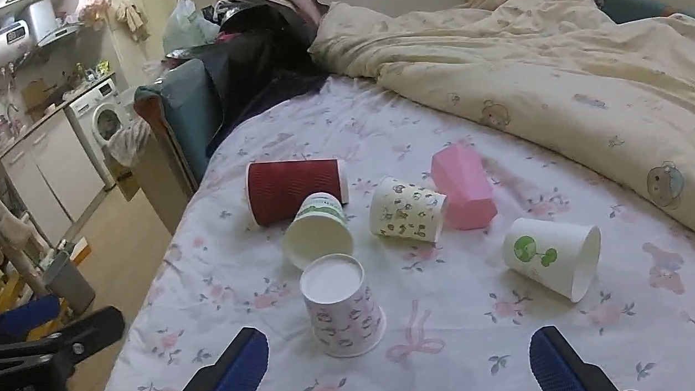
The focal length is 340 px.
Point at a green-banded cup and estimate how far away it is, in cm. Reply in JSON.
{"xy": [321, 231], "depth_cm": 34.1}
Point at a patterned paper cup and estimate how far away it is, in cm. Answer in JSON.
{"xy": [343, 308], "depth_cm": 25.4}
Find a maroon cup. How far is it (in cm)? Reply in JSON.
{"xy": [293, 189], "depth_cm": 40.8}
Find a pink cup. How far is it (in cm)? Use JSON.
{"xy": [462, 189], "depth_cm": 36.9}
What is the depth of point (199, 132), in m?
0.57
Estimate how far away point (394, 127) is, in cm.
60.0
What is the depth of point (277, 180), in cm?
40.4
